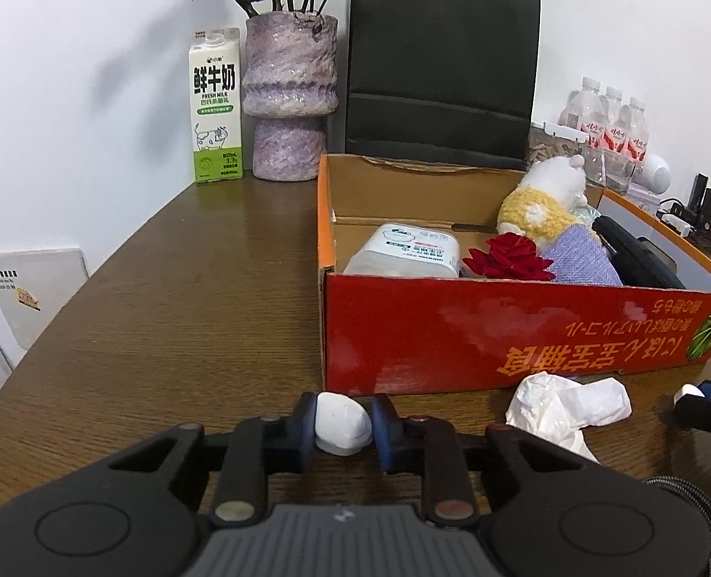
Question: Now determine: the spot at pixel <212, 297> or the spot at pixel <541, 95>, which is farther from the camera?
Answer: The spot at pixel <541, 95>

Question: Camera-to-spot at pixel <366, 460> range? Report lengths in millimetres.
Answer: 150 mm

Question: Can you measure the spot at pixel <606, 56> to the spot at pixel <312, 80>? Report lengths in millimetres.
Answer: 544 mm

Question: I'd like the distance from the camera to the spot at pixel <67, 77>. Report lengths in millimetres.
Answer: 469 mm

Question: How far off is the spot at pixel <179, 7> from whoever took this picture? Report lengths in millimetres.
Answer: 439 mm

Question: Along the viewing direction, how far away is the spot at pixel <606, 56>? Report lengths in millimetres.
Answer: 471 mm

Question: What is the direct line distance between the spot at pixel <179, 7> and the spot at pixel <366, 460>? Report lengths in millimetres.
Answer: 683 mm

